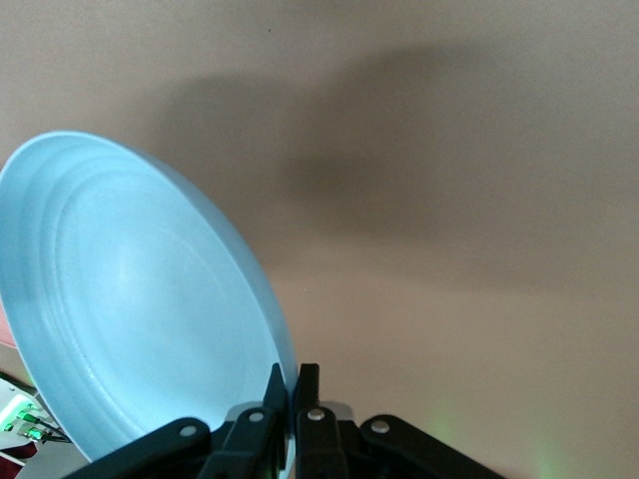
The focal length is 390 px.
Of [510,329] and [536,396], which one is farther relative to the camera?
[536,396]

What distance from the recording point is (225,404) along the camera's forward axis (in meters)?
0.19

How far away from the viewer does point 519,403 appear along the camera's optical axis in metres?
0.42

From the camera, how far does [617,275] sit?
0.982ft

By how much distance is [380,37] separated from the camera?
0.819 ft

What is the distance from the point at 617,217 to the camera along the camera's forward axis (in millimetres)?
272

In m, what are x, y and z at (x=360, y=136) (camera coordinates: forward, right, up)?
(0.294, 0.030, 0.080)

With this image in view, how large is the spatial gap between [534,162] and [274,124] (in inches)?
7.68

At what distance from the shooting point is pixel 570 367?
0.37m

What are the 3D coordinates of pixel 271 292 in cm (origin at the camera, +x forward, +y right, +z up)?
(15.0, -2.0, -2.0)

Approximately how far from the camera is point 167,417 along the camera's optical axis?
0.21m

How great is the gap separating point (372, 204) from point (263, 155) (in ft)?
0.34

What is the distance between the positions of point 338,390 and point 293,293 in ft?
0.57

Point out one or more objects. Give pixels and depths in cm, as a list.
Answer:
- blue plate (130, 309): 19.7 cm

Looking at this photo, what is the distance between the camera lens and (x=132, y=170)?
15.8cm

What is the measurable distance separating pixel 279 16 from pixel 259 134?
90mm

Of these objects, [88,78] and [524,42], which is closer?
[524,42]

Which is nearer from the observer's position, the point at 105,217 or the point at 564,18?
the point at 105,217
